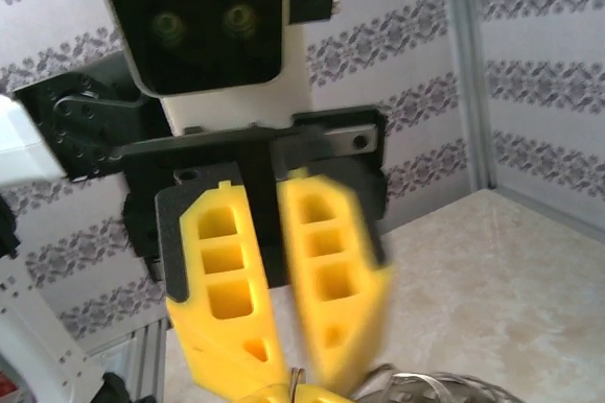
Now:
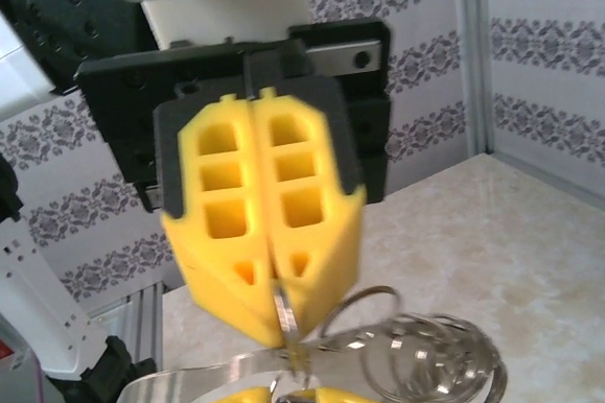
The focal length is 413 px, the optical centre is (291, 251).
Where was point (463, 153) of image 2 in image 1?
[465, 189]
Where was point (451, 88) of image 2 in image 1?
[451, 126]
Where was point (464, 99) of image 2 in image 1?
[464, 137]
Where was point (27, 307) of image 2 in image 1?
[26, 343]
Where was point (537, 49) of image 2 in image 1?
[532, 89]
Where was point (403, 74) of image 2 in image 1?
[403, 114]
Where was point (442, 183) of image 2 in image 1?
[445, 218]
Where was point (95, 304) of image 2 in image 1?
[100, 340]
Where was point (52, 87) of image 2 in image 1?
moved
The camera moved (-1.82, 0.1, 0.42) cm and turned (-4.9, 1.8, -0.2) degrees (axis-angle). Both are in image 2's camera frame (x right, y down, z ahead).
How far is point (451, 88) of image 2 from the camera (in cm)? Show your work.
In image 1: (451, 126)
Lens distortion: small
Without the rotation = (451, 126) rotated by (4.9, -1.8, 0.2) degrees = (441, 89)
Disparity in x = 441 - 451 = -10 px
Pixels from centre = 441 - 291 = 150 px
Depth = (focal length · move right - pixels from centre · move ahead) / disparity = (413 · (-1.82) - 150 · 0.42) / (-10) = (-751.66 - 63) / (-10) = -814.66 / (-10) = 81.5 cm
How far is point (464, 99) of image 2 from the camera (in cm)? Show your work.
In image 1: (464, 137)
Lens distortion: small
Without the rotation = (464, 137) rotated by (4.9, -1.8, 0.2) degrees = (454, 100)
Disparity in x = 454 - 464 = -10 px
Pixels from centre = 454 - 291 = 163 px
Depth = (focal length · move right - pixels from centre · move ahead) / disparity = (413 · (-1.82) - 163 · 0.42) / (-10) = (-751.66 - 68.46) / (-10) = -820.12 / (-10) = 82.0 cm
